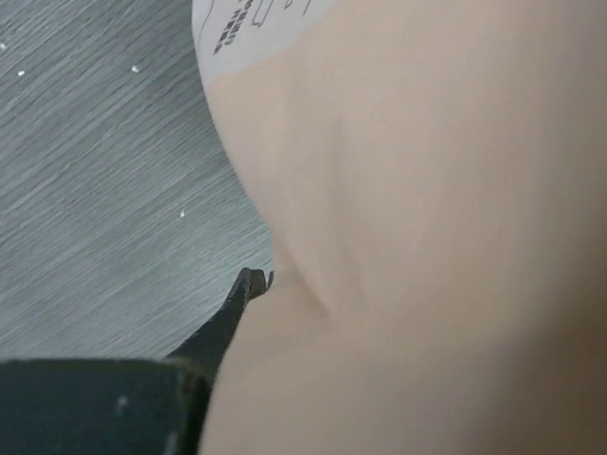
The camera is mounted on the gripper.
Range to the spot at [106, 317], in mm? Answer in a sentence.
In camera coordinates, the spot at [106, 317] has a depth of 251 mm.
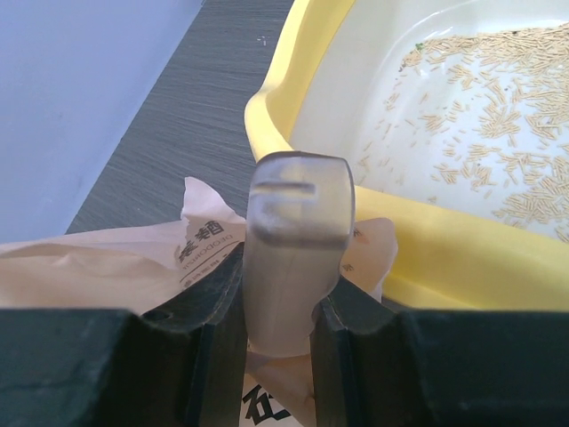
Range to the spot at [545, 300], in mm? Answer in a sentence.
In camera coordinates, the spot at [545, 300] has a depth of 123 mm.
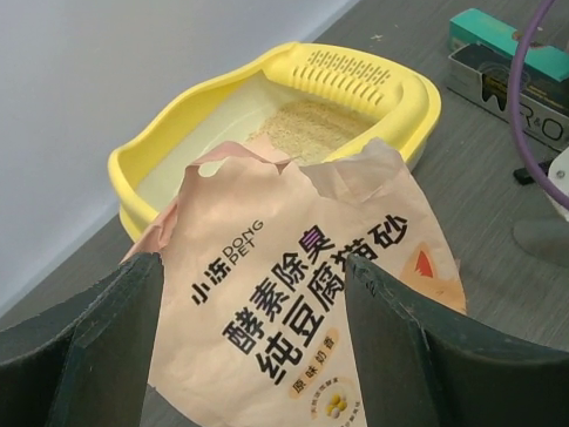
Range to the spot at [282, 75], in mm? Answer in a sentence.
In camera coordinates, the spot at [282, 75] has a depth of 614 mm.
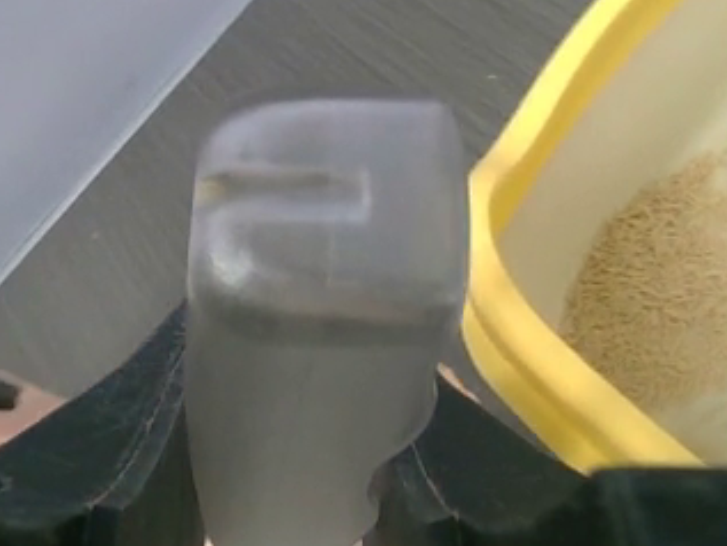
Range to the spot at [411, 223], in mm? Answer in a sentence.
In camera coordinates, the spot at [411, 223] has a depth of 87 mm.
